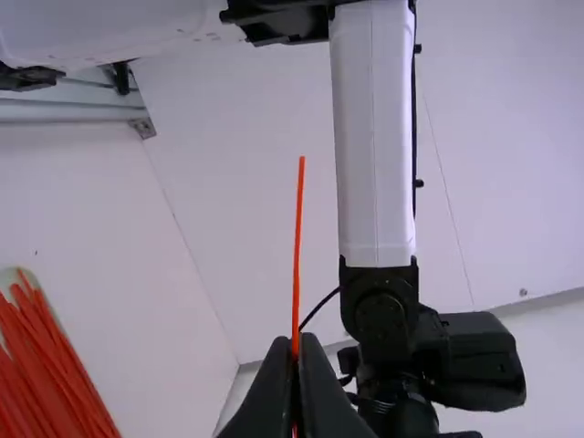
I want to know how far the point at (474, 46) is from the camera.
About 67.7 cm.
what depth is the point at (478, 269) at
About 80.3 cm.
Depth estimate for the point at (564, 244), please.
About 77.0 cm.
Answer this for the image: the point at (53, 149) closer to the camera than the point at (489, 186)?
Yep.
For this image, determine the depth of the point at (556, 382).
About 64.7 cm.
